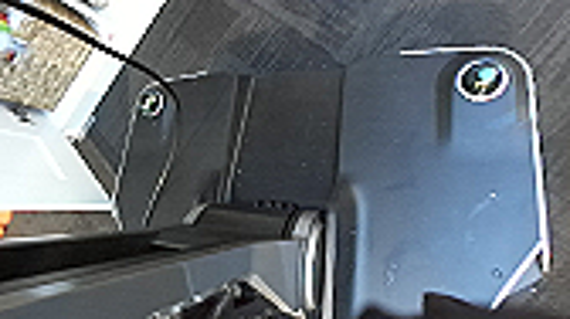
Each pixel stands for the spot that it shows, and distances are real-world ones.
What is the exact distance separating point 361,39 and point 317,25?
112 millimetres

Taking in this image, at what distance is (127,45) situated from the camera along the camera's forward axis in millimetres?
922

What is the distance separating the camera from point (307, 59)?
2.255 feet

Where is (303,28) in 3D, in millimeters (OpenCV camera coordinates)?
(63, -315, 698)

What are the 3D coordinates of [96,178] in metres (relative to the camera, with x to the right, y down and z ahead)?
(-0.565, 0.050, 0.926)

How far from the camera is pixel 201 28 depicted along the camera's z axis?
825mm

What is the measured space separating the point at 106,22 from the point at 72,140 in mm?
402

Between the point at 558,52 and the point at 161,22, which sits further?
the point at 161,22

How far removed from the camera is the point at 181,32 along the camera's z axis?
2.805ft

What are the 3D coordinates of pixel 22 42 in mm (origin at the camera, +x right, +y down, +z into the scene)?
(-655, -308, 755)

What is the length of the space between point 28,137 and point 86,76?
0.241 meters

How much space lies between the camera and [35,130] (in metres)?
0.834

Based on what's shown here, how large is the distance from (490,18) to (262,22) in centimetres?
48.7

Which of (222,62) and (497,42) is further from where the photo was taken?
(222,62)

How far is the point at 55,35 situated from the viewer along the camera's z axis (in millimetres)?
801

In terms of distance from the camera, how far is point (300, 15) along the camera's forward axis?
705 millimetres

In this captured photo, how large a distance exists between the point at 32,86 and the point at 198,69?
476mm

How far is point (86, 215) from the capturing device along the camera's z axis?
0.924 metres

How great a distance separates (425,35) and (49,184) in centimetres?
90.3

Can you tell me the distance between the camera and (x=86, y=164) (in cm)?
94.9
